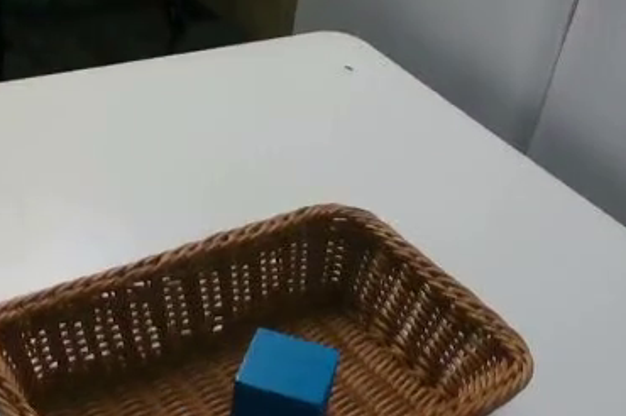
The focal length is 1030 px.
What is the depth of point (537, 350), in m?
0.720
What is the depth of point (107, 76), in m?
0.953
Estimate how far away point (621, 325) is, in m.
0.755
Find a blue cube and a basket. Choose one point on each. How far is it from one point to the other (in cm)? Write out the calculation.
Blue cube: pixel (283, 393), depth: about 56.4 cm
Basket: pixel (78, 317), depth: about 61.7 cm
Difference across the image: about 12.6 cm
Depth difference = 61.7 - 56.4 = 5.3 cm
Distance = sqrt(difference across the image^2 + depth difference^2) = sqrt(12.6^2 + 5.3^2) = 13.7 cm
